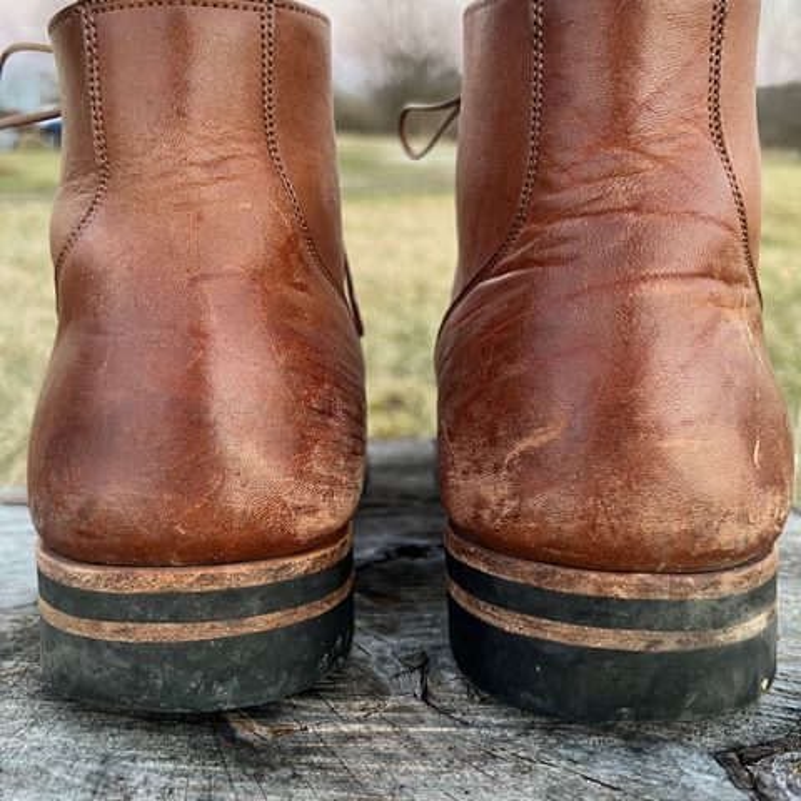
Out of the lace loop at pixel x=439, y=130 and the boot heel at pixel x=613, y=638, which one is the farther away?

The lace loop.

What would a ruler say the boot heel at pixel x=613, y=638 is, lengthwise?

64 mm.

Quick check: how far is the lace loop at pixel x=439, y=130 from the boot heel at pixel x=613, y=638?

171 mm.

